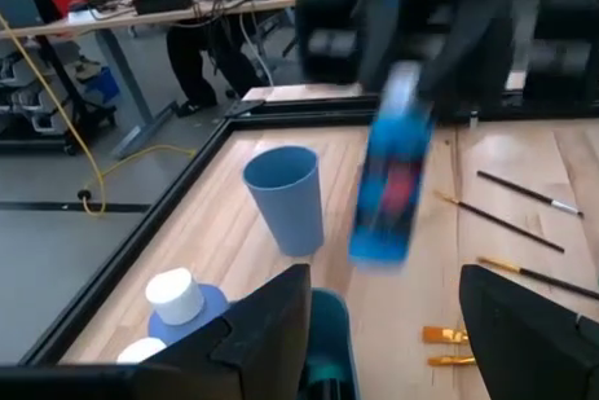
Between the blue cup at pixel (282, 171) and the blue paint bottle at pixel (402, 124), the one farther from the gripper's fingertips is the blue cup.
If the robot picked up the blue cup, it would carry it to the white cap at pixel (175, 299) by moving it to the left in the frame.
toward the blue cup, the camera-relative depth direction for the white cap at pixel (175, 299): farther
